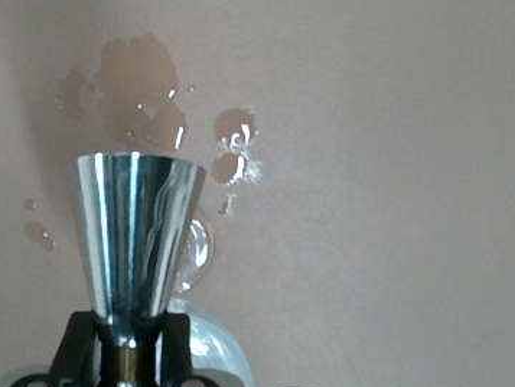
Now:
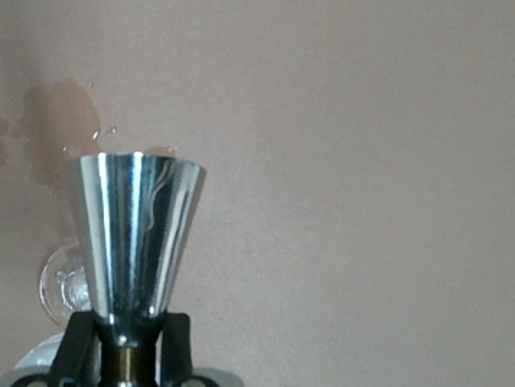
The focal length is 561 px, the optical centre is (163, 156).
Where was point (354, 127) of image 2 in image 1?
[450, 99]
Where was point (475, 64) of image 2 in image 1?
out of view
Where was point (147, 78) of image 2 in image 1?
[230, 36]
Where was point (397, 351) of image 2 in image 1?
[472, 336]
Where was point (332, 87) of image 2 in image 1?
[430, 54]
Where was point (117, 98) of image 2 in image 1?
[197, 56]
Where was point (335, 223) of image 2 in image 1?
[419, 199]
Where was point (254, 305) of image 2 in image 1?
[324, 277]
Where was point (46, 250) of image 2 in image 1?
hidden
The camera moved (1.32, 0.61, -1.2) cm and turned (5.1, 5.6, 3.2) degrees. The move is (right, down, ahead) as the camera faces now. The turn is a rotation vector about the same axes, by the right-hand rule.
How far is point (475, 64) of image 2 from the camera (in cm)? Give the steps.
In image 1: out of view, so can't triangulate
Estimated depth ≈ 35.5 cm
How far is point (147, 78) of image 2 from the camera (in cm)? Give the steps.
In image 1: (230, 36)
Lens distortion: small
Corrected for the turn = (230, 36) rotated by (-5.1, -5.6, -3.2) degrees = (169, 86)
Parallax in x = 169 - 147 = 22 px
Pixels from centre = 169 - 163 = 6 px
Depth = (focal length · move right - pixels from centre · move ahead) / parallax = (561 · 1.32 - 6 · (-1.2)) / 22 = (740.52 - (-7.2)) / 22 = 747.72 / 22 = 34.0 cm
